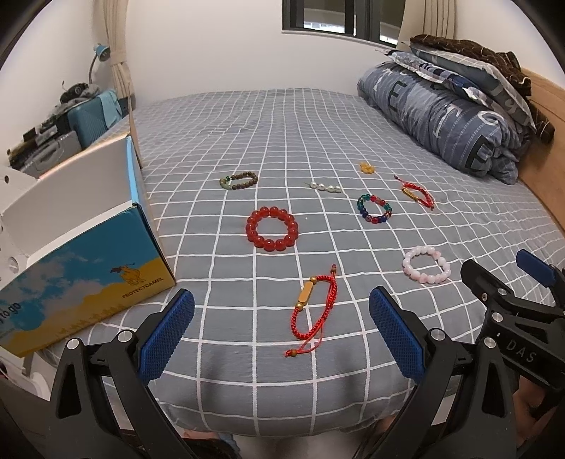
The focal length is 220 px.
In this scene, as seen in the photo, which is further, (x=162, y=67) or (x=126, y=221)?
(x=162, y=67)

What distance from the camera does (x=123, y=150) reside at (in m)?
0.269

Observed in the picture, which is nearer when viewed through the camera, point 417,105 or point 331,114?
point 417,105

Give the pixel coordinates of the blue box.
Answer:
(76,261)

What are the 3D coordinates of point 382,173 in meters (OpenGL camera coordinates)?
(0.221, 0.127, -0.426)

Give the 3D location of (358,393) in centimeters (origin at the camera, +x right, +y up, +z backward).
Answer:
(6.4, -13.3, -13.5)

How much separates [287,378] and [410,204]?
0.341 metres

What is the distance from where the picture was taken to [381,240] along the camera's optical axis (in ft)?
0.895

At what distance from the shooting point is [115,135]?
28.82 inches

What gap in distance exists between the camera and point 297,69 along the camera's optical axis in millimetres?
969

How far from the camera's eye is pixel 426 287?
8.24 inches

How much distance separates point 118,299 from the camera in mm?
176

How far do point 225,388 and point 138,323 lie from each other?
113 mm

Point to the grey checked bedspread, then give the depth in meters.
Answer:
[318, 117], 0.810 meters

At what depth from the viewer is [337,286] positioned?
0.716 feet

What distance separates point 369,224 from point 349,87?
114.8 cm

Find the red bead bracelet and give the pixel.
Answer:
(272,228)

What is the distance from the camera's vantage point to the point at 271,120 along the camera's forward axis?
2.449 feet

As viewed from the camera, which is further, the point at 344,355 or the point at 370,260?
the point at 370,260

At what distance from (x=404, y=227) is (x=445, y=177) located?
0.291 metres
